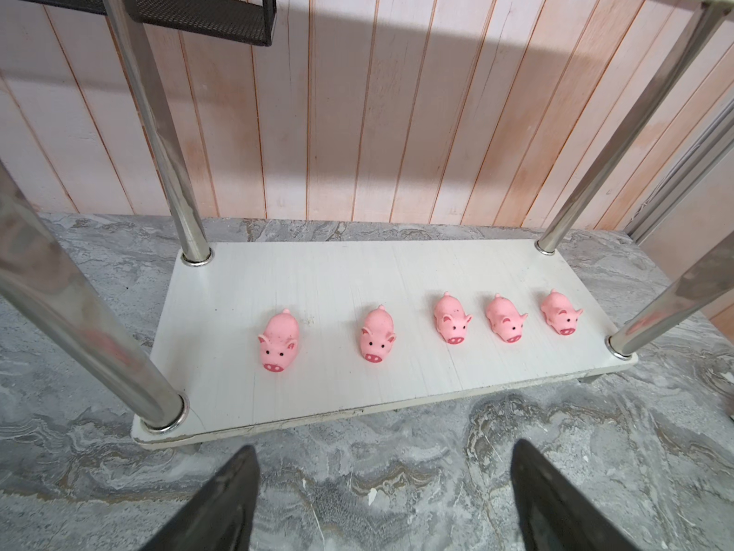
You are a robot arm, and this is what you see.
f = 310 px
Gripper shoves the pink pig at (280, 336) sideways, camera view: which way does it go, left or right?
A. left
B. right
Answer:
A
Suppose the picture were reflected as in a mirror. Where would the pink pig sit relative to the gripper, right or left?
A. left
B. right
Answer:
B
